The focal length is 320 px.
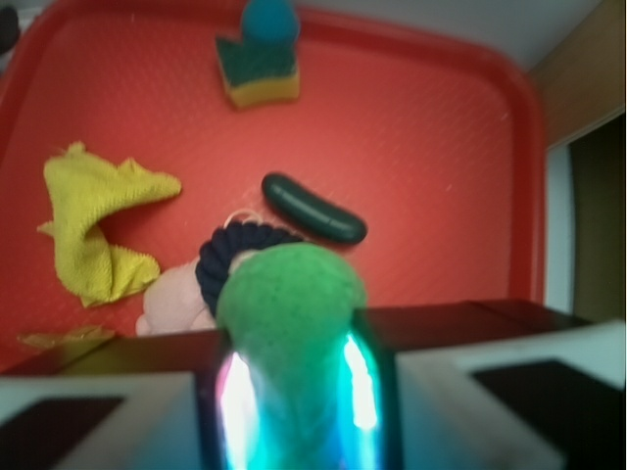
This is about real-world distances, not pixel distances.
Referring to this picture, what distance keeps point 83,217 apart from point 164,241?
0.05 m

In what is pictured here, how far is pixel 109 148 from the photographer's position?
223mm

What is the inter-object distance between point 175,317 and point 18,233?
138 millimetres

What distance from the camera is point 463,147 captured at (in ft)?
0.79

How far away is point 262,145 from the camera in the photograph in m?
0.23

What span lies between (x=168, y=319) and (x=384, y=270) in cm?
14.1

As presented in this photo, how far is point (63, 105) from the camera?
0.739 ft

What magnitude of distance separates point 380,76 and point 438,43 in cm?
5.2

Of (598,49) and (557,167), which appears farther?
(557,167)

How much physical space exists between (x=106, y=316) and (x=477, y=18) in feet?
1.11

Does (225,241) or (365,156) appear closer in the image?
(225,241)

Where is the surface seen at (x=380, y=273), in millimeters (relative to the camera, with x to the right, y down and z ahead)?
(57, 23, 222)

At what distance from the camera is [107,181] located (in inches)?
7.15

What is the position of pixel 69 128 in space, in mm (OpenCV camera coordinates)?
(-166, -81, 223)

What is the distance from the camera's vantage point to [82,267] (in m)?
0.18

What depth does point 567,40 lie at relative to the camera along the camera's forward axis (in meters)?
0.21

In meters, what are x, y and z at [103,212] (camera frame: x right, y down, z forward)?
(-0.109, -0.015, 0.176)

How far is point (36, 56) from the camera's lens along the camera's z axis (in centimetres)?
22.8

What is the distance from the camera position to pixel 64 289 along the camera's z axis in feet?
0.68

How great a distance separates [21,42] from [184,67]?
0.14 meters
